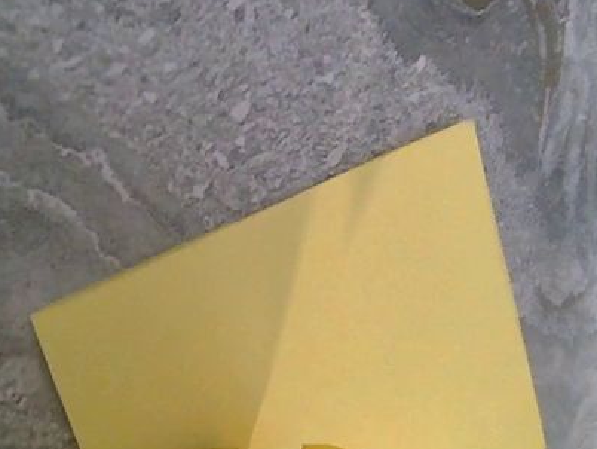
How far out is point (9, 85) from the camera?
0.210ft

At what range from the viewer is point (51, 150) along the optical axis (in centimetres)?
6.8

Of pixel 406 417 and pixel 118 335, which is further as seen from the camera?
pixel 406 417

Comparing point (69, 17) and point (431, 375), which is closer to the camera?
point (69, 17)

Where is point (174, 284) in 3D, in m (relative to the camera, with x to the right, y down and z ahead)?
(-0.018, 0.009, 0.083)

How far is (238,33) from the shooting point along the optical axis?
0.086 meters

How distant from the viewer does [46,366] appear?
2.79 inches

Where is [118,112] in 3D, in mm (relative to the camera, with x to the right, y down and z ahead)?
(-23, -14, 74)

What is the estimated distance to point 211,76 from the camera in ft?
0.274

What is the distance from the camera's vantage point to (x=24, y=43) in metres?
0.065

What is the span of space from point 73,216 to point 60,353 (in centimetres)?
1.8

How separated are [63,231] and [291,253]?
41mm

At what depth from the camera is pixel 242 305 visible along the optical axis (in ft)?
0.305

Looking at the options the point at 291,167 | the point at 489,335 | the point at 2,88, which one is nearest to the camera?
the point at 2,88

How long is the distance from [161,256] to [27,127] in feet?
0.082

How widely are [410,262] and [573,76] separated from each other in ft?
0.284

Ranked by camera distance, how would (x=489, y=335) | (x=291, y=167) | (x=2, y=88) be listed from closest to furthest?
(x=2, y=88)
(x=291, y=167)
(x=489, y=335)

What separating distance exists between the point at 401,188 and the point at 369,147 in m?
0.014

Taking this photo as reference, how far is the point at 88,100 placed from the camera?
2.79 inches

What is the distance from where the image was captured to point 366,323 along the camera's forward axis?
11.7 cm

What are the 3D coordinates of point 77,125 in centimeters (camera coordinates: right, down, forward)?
(-2.7, -1.2, 7.0)

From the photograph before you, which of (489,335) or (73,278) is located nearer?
(73,278)
